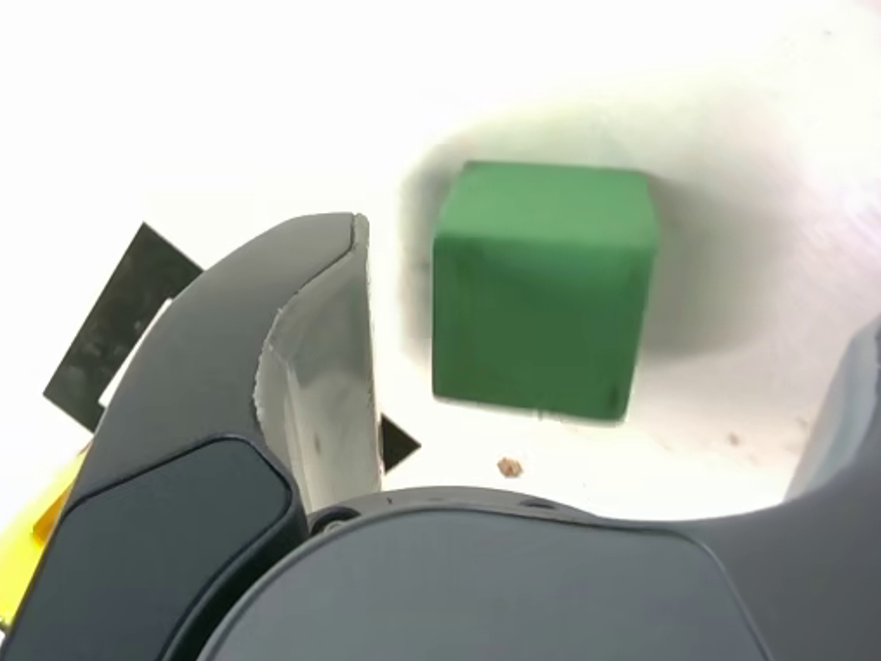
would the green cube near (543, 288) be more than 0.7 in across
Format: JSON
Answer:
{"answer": true}
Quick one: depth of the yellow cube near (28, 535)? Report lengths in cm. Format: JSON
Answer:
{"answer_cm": 14.8}
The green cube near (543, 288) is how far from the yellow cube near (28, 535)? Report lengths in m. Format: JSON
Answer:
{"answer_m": 0.122}
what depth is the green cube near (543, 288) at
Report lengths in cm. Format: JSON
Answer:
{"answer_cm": 12.6}
